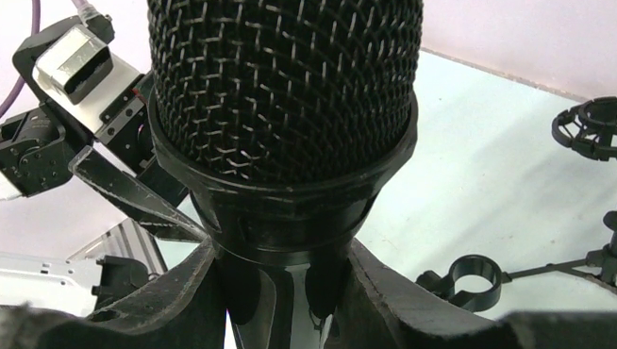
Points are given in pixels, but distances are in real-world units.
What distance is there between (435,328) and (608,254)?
470 mm

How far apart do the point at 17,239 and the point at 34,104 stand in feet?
0.912

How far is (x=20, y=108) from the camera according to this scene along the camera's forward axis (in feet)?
2.110

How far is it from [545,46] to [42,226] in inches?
38.13

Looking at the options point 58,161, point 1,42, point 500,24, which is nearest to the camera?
point 58,161

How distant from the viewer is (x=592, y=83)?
0.676m

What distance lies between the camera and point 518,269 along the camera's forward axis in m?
0.515

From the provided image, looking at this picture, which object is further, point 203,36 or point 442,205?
point 442,205

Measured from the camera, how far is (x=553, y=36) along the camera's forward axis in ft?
2.244

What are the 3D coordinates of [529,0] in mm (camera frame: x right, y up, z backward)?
(355, 279, -682)

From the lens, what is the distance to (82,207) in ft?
2.562

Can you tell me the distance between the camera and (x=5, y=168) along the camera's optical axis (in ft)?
1.173

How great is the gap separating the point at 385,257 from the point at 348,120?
543 mm

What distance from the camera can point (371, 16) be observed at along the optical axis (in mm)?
63

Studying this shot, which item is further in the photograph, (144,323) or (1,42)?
(1,42)

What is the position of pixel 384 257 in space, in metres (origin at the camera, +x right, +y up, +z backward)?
(0.109, -0.121, -0.588)

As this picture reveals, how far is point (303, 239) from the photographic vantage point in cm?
8.3

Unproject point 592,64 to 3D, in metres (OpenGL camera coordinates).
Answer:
(0.440, 0.170, -0.659)

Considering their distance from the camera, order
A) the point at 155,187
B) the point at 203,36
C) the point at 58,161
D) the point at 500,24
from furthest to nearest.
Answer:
the point at 500,24
the point at 58,161
the point at 155,187
the point at 203,36

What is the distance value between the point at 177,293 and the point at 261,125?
0.140 ft

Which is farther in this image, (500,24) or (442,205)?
(500,24)

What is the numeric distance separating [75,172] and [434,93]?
0.698 metres

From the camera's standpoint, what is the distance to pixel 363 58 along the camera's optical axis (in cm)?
6.5
